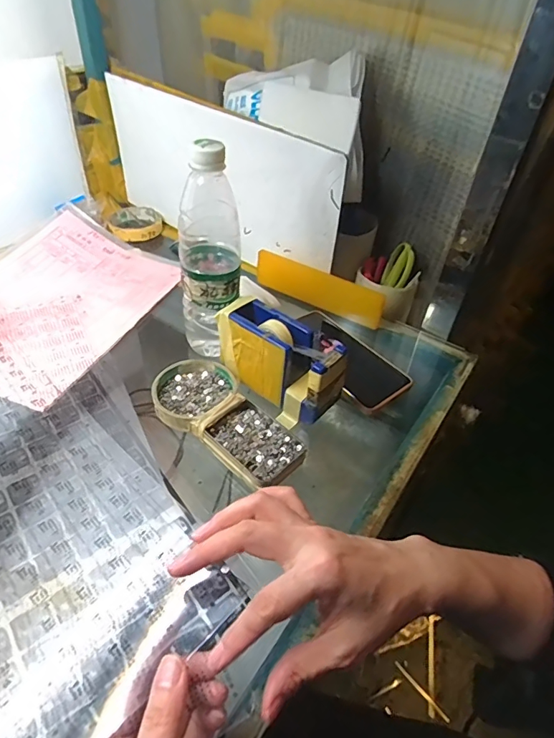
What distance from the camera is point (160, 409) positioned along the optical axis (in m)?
0.443

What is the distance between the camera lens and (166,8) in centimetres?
76.8

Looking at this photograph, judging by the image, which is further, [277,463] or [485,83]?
[485,83]

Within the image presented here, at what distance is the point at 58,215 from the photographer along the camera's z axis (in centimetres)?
67.8

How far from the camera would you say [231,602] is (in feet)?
1.100

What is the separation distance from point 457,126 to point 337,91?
161 mm

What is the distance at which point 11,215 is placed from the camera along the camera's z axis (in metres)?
0.664

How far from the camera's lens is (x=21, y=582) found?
33.3cm

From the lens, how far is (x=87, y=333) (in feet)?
1.810

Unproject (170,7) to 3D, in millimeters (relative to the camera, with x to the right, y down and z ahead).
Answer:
(-181, -616, 762)

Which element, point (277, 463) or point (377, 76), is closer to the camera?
point (277, 463)

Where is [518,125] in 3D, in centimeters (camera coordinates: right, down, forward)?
(22.4, -22.6, 41.3)

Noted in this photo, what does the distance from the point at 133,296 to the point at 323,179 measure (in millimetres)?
291

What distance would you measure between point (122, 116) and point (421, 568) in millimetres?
730

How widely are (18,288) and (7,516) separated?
32.5cm

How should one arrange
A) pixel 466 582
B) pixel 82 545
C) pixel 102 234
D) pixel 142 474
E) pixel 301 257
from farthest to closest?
1. pixel 102 234
2. pixel 301 257
3. pixel 142 474
4. pixel 82 545
5. pixel 466 582

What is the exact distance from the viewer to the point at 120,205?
31.92 inches

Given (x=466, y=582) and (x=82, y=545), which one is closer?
(x=466, y=582)

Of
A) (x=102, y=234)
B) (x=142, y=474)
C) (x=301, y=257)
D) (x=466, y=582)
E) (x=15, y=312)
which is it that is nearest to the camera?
(x=466, y=582)

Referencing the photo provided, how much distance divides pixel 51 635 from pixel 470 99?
632mm

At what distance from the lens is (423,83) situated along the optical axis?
1.760 feet

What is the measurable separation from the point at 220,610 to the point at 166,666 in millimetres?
79

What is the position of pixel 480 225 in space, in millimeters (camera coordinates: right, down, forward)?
(219, -154, 482)
